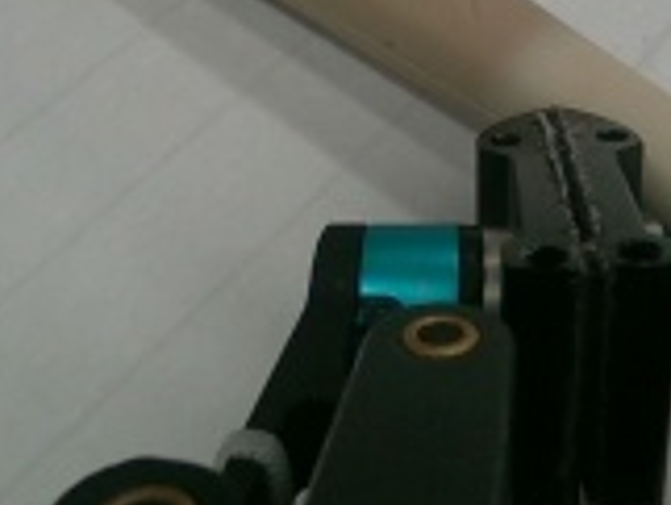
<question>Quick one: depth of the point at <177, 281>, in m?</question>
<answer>0.115 metres.</answer>
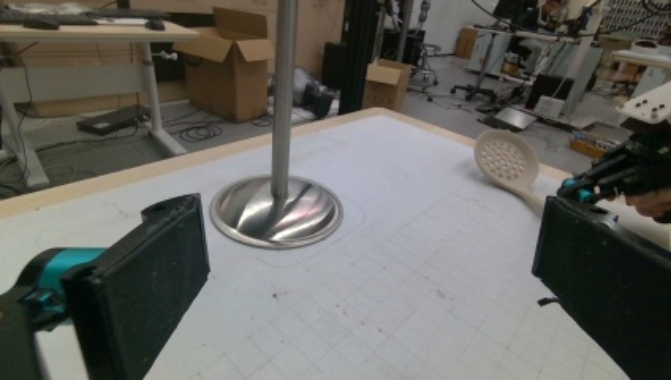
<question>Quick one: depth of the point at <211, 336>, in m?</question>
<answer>0.243 metres.</answer>
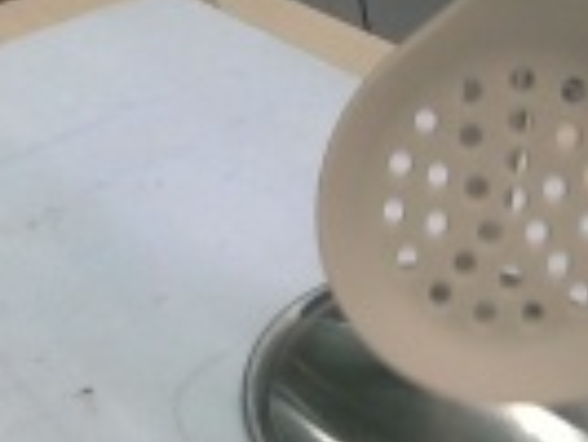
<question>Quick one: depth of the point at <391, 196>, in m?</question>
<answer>0.276 metres.</answer>
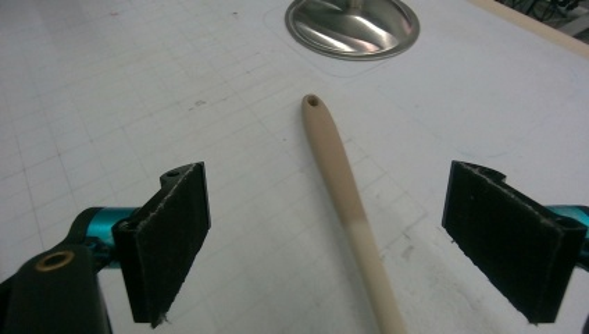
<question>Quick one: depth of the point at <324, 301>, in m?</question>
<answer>0.170 metres.</answer>
